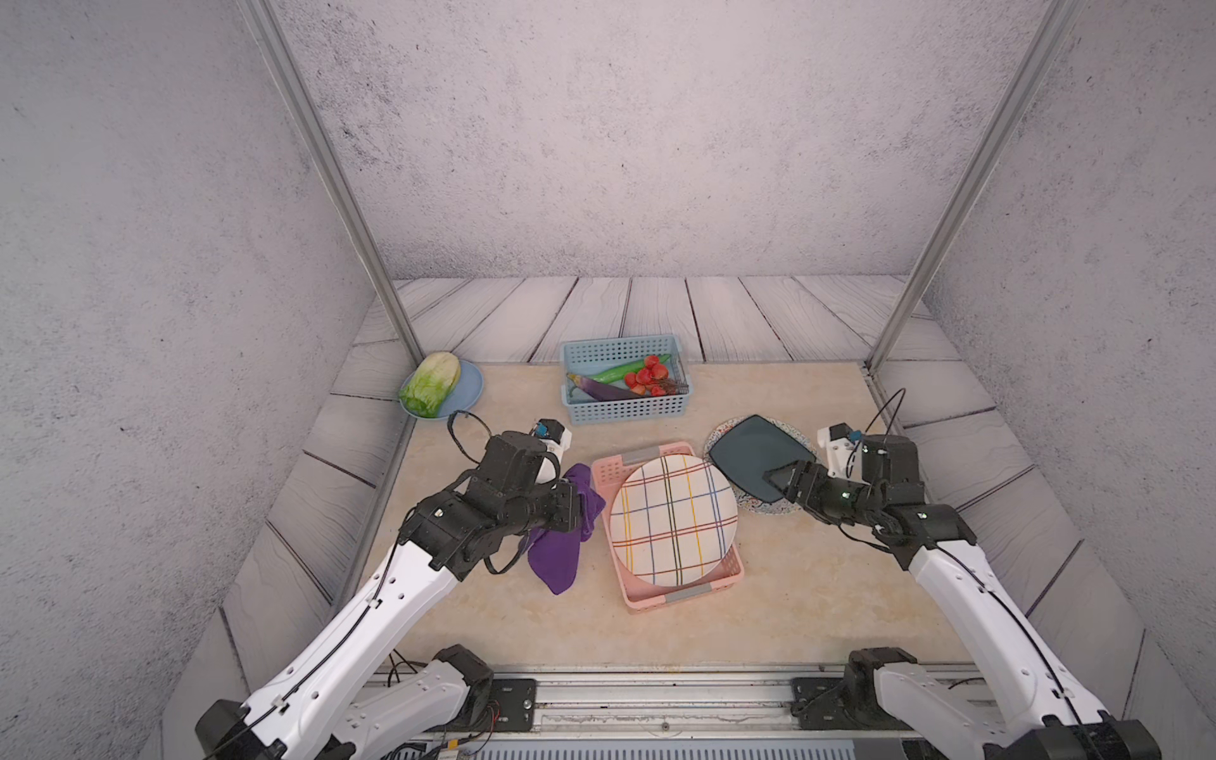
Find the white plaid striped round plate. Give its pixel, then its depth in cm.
(674, 520), 90.5 cm
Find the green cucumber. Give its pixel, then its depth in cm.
(611, 376), 118.4 cm
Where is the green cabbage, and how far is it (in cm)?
(441, 371), 114.9 cm
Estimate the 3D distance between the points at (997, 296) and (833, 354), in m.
0.42
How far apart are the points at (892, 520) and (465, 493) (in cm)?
50.0
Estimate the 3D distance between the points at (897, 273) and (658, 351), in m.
0.57
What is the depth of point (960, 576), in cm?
49.6
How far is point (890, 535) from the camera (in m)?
0.56
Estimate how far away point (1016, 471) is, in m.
0.84
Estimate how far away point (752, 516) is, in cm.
95.7
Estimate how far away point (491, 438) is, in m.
0.54
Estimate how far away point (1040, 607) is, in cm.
79.2
